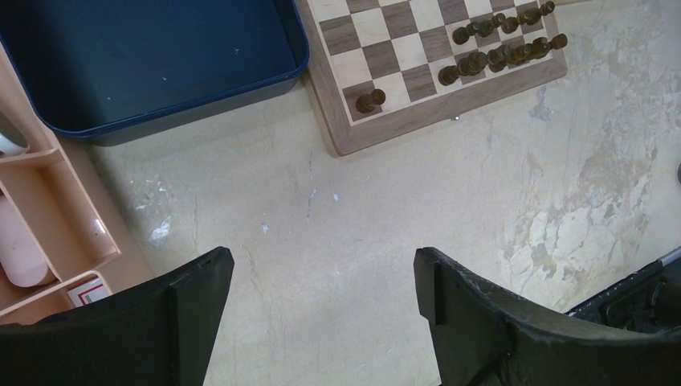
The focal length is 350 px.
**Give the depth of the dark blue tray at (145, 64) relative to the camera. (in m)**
~0.27 meters

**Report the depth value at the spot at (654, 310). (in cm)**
~45 centimeters

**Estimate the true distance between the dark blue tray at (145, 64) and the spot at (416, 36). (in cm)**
~24 centimeters

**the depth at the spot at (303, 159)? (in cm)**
~32 centimeters

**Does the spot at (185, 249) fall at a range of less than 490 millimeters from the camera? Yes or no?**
yes

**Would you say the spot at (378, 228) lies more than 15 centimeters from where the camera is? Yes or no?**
yes

